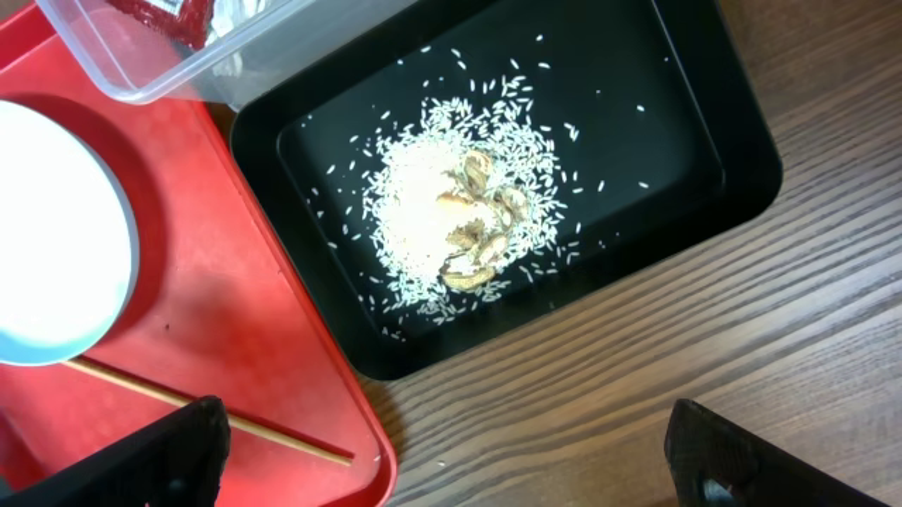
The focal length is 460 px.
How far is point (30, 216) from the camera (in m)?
0.323
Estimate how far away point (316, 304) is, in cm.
28.6
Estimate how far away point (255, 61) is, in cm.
22.1
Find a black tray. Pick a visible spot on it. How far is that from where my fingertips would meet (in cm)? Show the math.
Where the fingertips would meet: at (445, 420), depth ≈ 9.5 cm
Black tray: at (637, 54), depth ≈ 26.9 cm
Forward = object depth − fingertip depth = 26.9 − 9.5 = 17.4 cm
Right of the fingertips ≈ 11.3 cm
Down from the fingertips ≈ -15.2 cm
Total distance = √(forward² + right² + down²) = √(17.4² + 11.3² + (-15.2)²) = 25.7 cm
